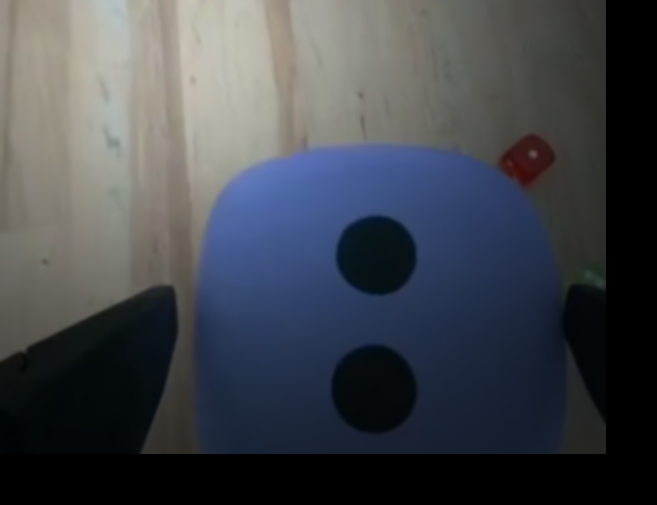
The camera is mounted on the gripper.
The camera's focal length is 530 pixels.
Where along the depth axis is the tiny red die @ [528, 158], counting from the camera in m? Roughly 0.187 meters.
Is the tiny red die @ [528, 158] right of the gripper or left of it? Right.
